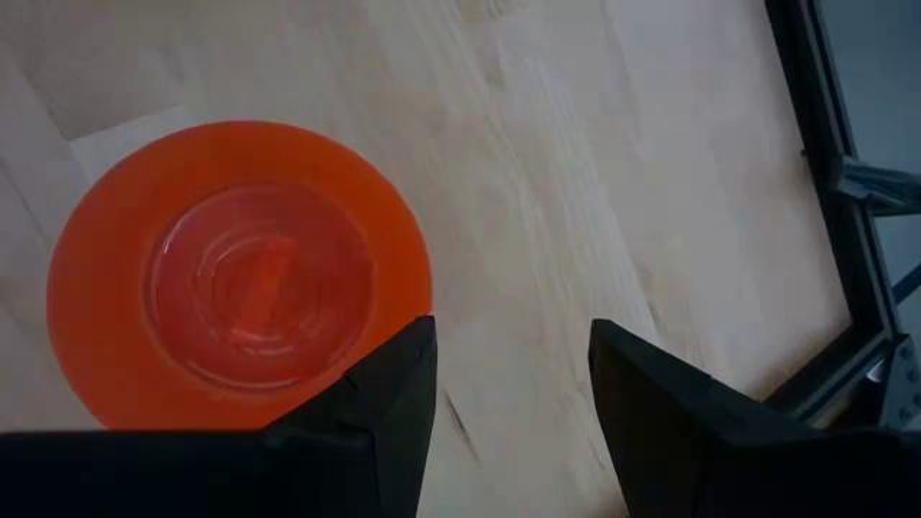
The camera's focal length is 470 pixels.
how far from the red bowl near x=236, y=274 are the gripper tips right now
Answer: ~135 mm
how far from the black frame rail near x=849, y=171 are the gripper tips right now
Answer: ~329 mm
